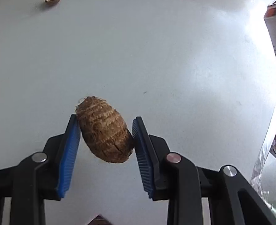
What's the distance from my viewpoint to the white counter at (109, 37) in inches?
8.0 in
Could you check which is nearer to the camera, the point at (175, 0) or the point at (21, 24)?
the point at (21, 24)
I'm wondering how far the point at (247, 41) is from the white counter at (109, 37). Use inches.
7.6 in
Report the point-to-point distance between the point at (175, 0) and the point at (21, 24). Use inches.
8.7 in
Tell me the distance from the viewpoint to the point at (215, 125). Use inches.
7.4 in
Depth estimate for the point at (168, 60), please. Use inches.
8.0 in
Give the depth of the point at (206, 9) relative to the camera. Use inches.
9.1 in
